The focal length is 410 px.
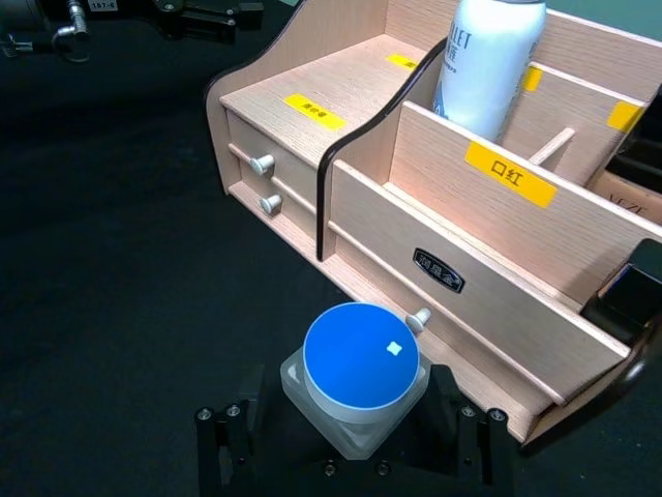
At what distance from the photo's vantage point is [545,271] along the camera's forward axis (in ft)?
0.730

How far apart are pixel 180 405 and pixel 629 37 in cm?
32.9

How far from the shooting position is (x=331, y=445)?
0.211 metres

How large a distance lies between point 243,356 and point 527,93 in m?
0.229

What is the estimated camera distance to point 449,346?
9.42 inches

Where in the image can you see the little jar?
(360, 363)

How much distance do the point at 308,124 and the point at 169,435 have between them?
7.71 inches

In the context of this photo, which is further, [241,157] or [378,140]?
[241,157]

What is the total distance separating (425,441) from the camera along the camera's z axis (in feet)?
0.709

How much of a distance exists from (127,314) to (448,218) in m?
0.212

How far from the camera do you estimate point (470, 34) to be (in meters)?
0.195

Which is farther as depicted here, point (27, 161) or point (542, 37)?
point (27, 161)

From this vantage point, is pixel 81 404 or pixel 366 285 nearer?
pixel 81 404

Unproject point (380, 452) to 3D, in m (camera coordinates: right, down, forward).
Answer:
(0.027, 0.107, 0.211)

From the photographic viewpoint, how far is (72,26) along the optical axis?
26.7 centimetres

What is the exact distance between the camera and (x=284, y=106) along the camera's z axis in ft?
0.893

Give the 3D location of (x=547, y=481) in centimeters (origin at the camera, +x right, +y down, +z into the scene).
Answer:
(11.1, 11.8, 20.4)

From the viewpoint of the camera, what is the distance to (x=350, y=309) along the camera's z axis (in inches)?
7.95
